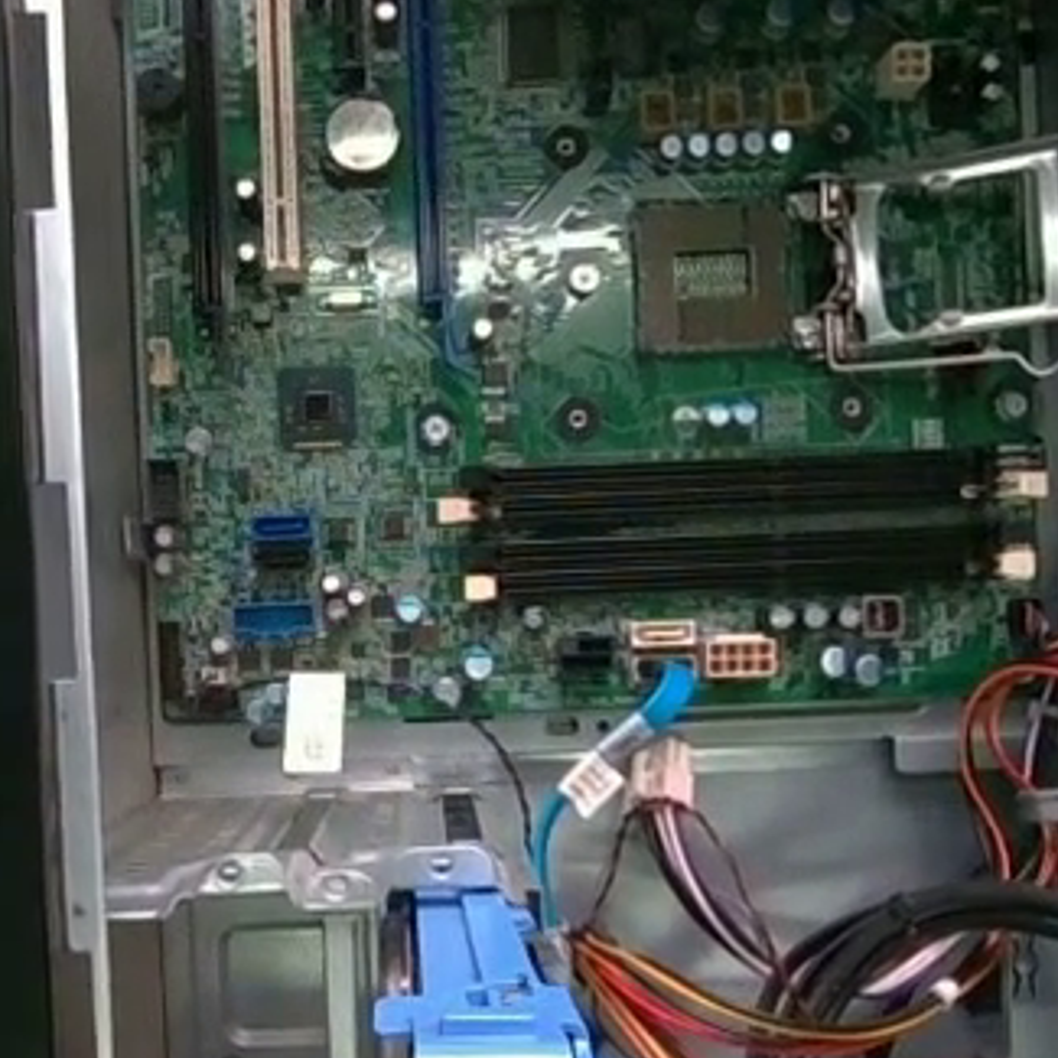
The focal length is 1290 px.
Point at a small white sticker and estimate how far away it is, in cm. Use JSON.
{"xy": [310, 717], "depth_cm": 29.9}
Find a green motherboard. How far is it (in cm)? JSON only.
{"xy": [649, 323], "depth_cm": 35.2}
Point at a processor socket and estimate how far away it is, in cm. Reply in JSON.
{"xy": [704, 275], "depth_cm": 35.2}
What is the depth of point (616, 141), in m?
0.35
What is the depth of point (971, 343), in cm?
34.4
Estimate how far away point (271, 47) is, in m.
0.35
